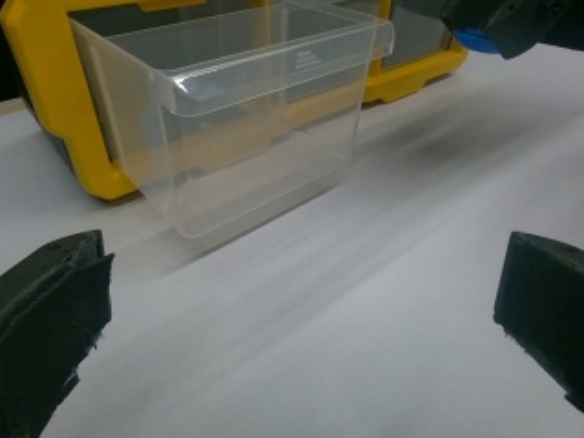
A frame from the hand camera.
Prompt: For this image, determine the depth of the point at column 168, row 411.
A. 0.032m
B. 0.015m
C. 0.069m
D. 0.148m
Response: D

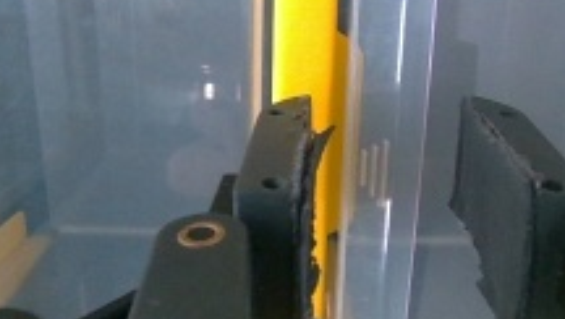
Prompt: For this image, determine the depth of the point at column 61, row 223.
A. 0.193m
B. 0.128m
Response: A

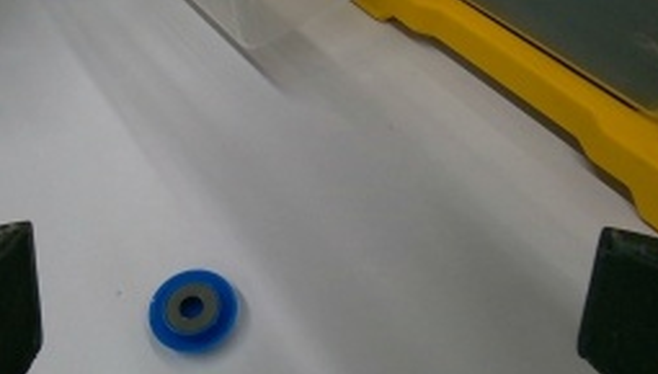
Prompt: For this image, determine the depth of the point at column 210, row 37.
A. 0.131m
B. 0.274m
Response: B

